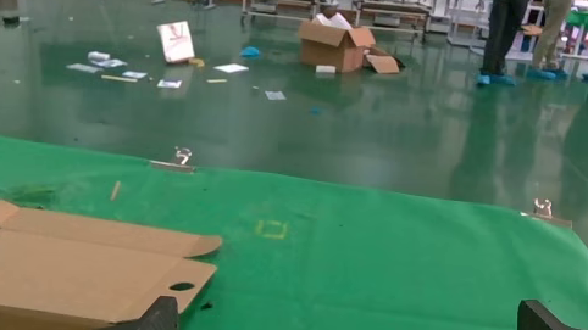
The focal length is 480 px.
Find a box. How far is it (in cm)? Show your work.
Pixel: (326, 45)
Endpoints: (301, 43), (363, 51)
Size in the image = sqrt((363 - 301)**2 + (51 - 43)**2) = 63 px
True size ~ 57.3 cm
Depth = focal length * true size / size in the image = 480 * 57.3 / 63 = 436.6 cm
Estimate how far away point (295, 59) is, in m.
4.746
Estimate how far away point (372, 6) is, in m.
6.030
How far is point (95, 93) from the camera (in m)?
3.310
